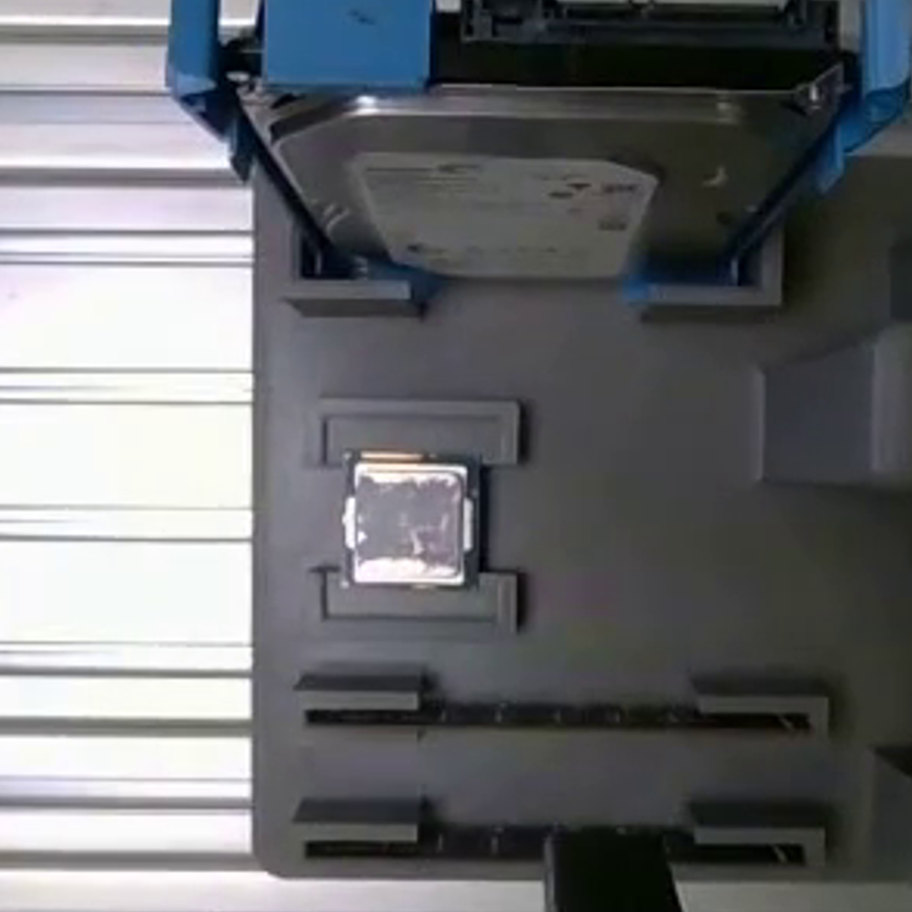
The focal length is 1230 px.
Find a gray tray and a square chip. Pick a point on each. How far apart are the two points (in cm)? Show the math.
Gray tray: at (642, 493), depth ≈ 34.6 cm
Square chip: at (406, 524), depth ≈ 33.4 cm
Gap in the image plane ≈ 6.6 cm
Depth gap = 34.6 − 33.4 = 1.2 cm
Total distance = √(gap in the image plane² + depth gap²) = √(6.6² + 1.2²) = 6.7 cm
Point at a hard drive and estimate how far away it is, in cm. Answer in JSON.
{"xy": [549, 135], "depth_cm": 21.0}
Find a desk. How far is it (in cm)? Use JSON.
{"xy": [82, 306], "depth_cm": 35.0}
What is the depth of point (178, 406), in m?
0.352
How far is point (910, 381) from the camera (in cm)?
20.9
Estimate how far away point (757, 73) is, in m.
0.195
